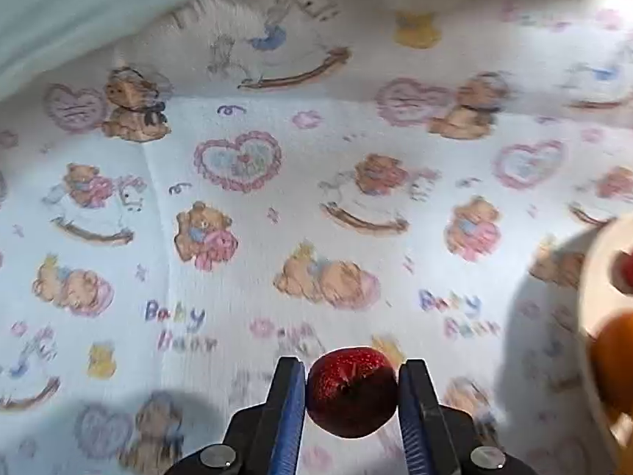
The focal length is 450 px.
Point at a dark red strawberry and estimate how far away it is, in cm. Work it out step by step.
Location: (351, 392)
Edges: (351, 347), (351, 438)
Apparent size = 438 - 347 = 91 px
Actual size ≈ 2.7 cm
Distance from the camera = focal length * actual size / apparent size = 450 * 2.7 / 91 = 13.4 cm
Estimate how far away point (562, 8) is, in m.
0.131
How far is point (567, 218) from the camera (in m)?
0.226
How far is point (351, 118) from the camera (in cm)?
16.8
